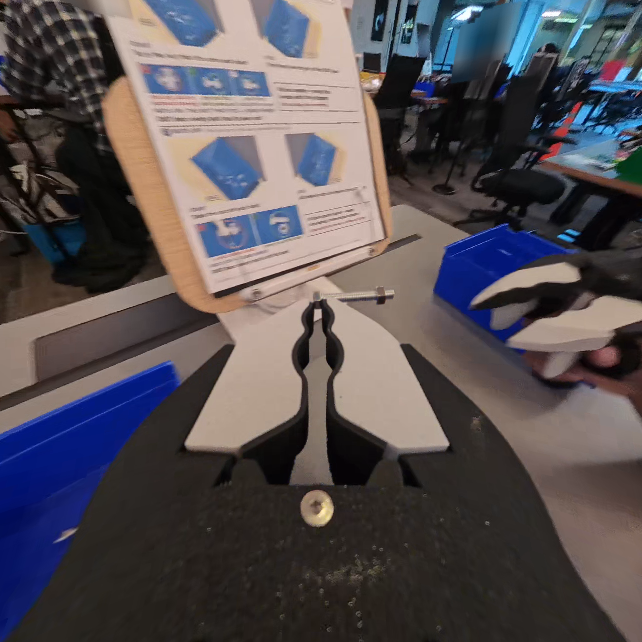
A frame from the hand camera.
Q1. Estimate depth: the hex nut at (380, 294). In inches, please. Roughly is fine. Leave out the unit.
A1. 6

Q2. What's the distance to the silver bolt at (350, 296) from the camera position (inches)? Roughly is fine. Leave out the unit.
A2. 6

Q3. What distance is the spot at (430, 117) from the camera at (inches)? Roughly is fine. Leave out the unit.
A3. 127

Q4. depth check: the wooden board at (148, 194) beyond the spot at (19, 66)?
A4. no

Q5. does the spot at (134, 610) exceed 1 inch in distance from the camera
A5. yes

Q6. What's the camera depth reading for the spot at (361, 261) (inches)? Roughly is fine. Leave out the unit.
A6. 24

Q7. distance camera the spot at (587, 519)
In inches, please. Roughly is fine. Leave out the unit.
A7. 12

